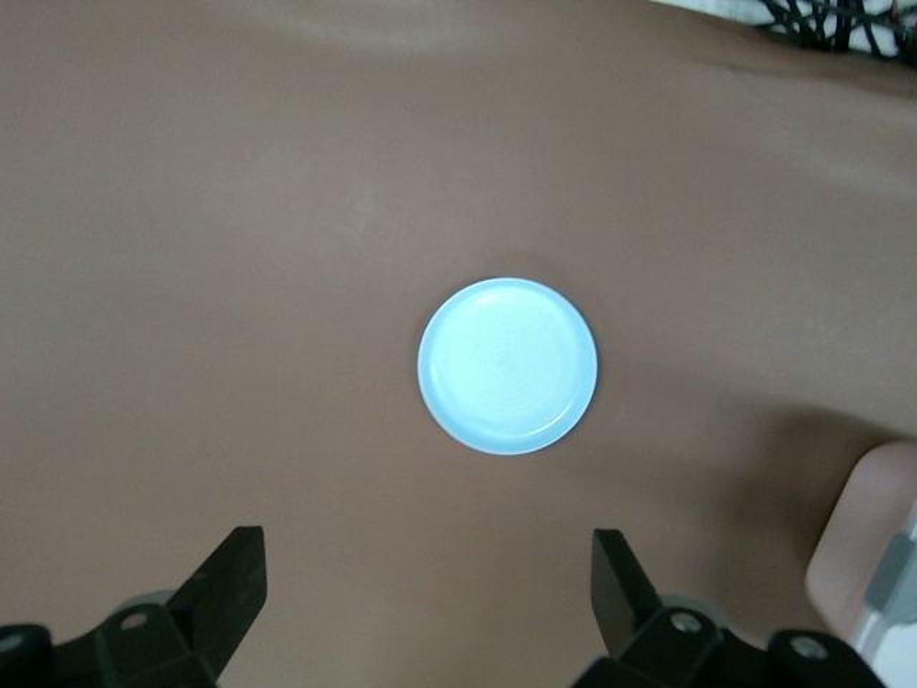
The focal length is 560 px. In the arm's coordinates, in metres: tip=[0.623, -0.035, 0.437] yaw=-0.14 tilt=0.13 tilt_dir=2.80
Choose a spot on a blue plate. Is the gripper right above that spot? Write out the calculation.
Blue plate: pixel (507, 366)
Where the gripper would land: (504, 382)
Offset right in the image ≈ 0.004 m
Offset up in the image ≈ 0.018 m
Image right, in the arm's axes = (cos(yaw), sin(yaw)) = (cos(-0.14), sin(-0.14)) = (0.990, -0.140)
Image up, in the arm's axes = (-sin(yaw), cos(yaw)) = (0.140, 0.990)
Move = offset right × image right + offset up × image up = 0.004 × (0.990, -0.140) + 0.018 × (0.140, 0.990) = (0.006, 0.017) m
Target = tip + move = (0.623, -0.035) + (0.006, 0.017) = (0.629, -0.018) m
Length of the move = √(0.006² + 0.017²) = 0.018 m
Lined up (within 0.02 m)? 0.018 < 0.02, so yes
